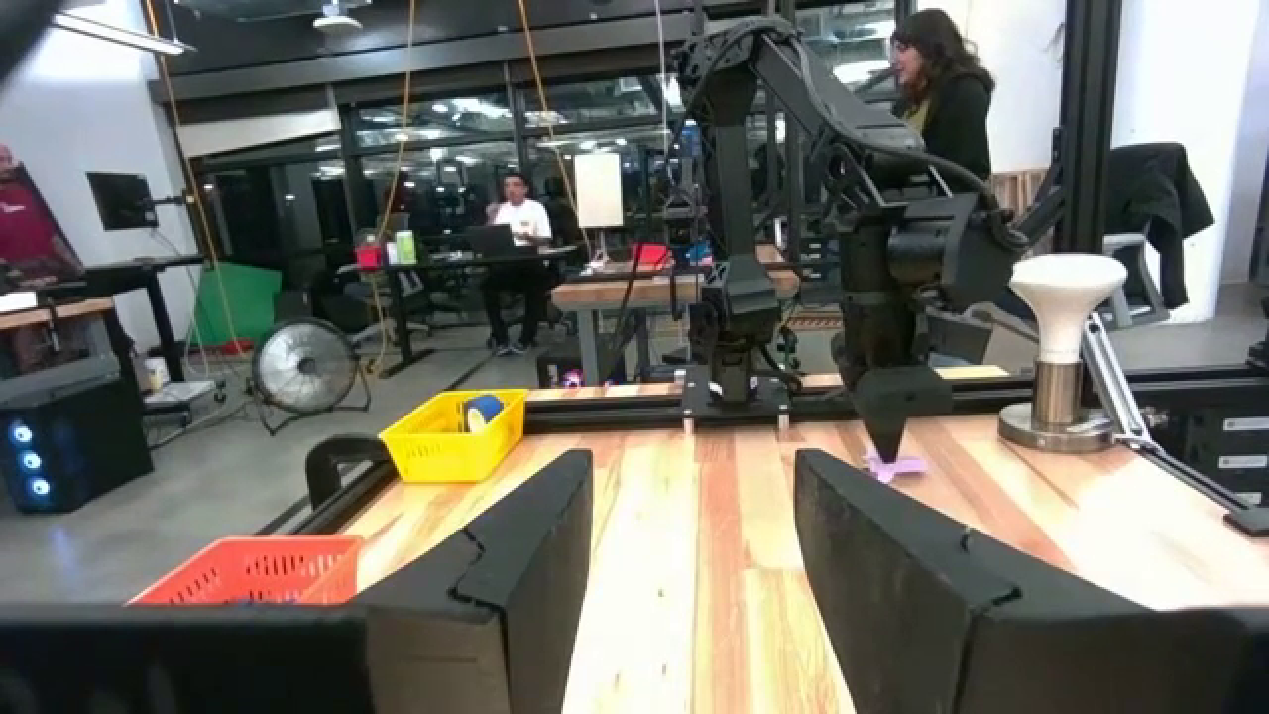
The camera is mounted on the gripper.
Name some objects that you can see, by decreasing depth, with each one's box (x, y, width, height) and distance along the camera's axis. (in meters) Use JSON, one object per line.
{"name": "green board", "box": [188, 262, 94, 85], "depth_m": 4.966}
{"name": "office chair", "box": [420, 270, 54, 53], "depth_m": 4.744}
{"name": "office chair", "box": [337, 264, 95, 83], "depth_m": 4.735}
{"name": "black laptop", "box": [464, 224, 69, 34], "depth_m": 3.946}
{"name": "silver floor fan", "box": [252, 317, 119, 119], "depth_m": 3.485}
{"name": "black monitor", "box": [87, 173, 72, 57], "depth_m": 3.455}
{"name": "black computer tower", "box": [0, 375, 153, 139], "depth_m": 2.762}
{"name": "office chair", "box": [991, 165, 179, 166], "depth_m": 2.525}
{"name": "black jacket", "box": [1106, 143, 107, 166], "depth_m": 2.466}
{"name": "red plastic basket", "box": [631, 244, 39, 26], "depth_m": 2.324}
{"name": "tape roll", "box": [464, 395, 40, 39], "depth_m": 0.718}
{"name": "yellow plastic basket", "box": [379, 389, 150, 93], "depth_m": 0.640}
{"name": "red plastic basket", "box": [129, 537, 234, 68], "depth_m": 0.440}

